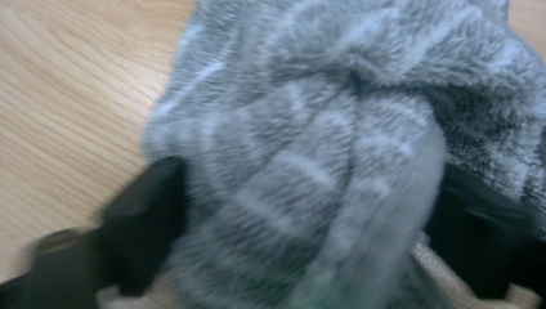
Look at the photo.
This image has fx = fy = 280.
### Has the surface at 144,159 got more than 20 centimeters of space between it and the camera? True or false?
False

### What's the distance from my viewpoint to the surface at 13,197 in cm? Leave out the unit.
10.5

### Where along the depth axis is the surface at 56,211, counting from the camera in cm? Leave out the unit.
10.3

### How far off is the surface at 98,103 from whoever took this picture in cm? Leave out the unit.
11.4

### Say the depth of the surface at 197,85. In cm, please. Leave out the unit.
9.3

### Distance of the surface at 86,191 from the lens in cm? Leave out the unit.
10.5

